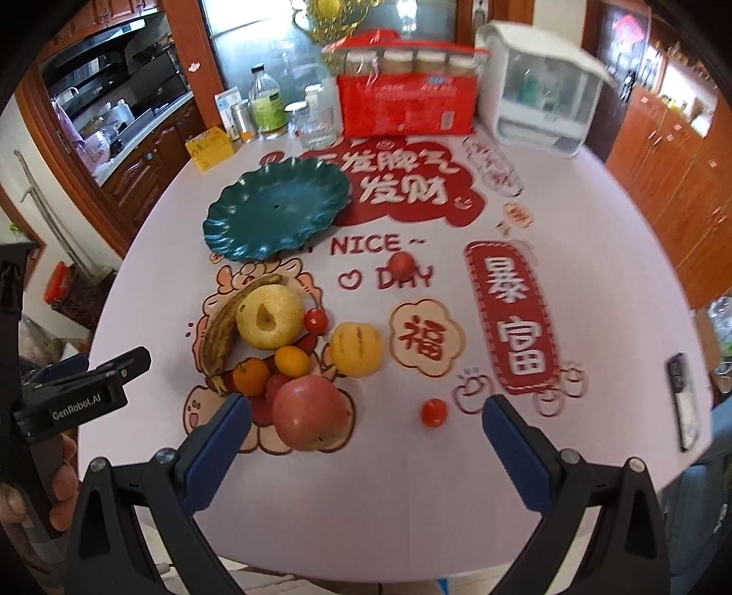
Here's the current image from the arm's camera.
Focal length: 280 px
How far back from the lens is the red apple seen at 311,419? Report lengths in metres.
0.209 m.
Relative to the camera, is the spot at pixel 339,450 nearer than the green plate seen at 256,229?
Yes.
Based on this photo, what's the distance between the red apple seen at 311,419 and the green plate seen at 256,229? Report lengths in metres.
0.302 m.
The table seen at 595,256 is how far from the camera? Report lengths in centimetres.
33.9 cm.
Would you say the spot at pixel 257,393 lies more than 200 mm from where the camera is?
Yes.
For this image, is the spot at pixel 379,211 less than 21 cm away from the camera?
No.
